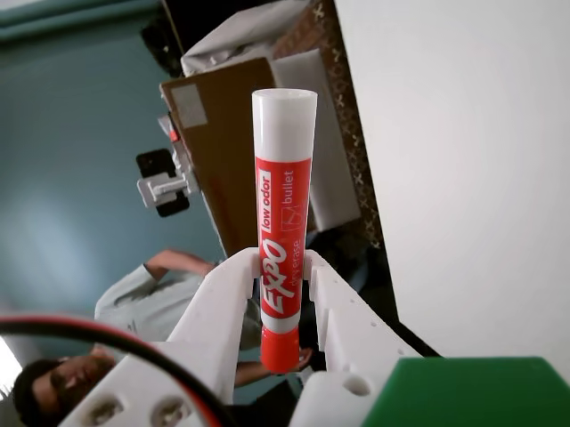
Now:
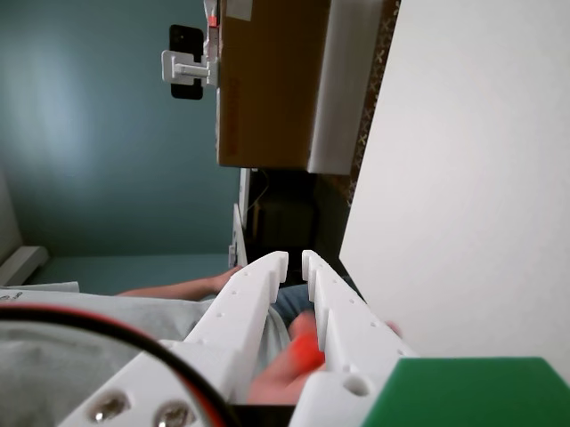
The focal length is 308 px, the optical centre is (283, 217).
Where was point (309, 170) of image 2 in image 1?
[320, 229]
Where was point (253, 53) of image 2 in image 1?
[222, 148]
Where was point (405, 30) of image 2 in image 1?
[366, 77]
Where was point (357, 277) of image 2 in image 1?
[432, 341]
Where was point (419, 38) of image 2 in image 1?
[386, 79]
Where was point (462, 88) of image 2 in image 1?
[466, 113]
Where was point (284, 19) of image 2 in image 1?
[238, 107]
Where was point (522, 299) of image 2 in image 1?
out of view
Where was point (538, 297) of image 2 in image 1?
out of view
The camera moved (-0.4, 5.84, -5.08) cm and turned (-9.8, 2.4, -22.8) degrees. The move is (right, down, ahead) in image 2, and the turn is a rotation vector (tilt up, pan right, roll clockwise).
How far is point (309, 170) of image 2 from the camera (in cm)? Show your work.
Match in image 1: (320, 229)
Lens distortion: small
Without the rotation = (320, 229) rotated by (9.8, -2.4, 22.8) degrees = (310, 188)
Shift in y = 188 - 170 = 18 px
Pixels from centre = 188 - 217 = -29 px
Depth = (focal length × move down - pixels from centre × move ahead) / shift = (308 × 5.84 - (-29) × (-5.08)) / 18 = (1798.72 - 147.32) / 18 = 1651.4 / 18 = 91.7 cm
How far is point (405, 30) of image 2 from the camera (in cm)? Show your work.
Match in image 1: (366, 77)
Lens distortion: small
Without the rotation = (366, 77) rotated by (9.8, -2.4, 22.8) degrees = (421, 57)
Shift in y = 57 - 30 = 27 px
Pixels from centre = 57 - 217 = -160 px
Depth = (focal length × move down - pixels from centre × move ahead) / shift = (308 × 5.84 - (-160) × (-5.08)) / 27 = (1798.72 - 812.8) / 27 = 985.92 / 27 = 36.5 cm
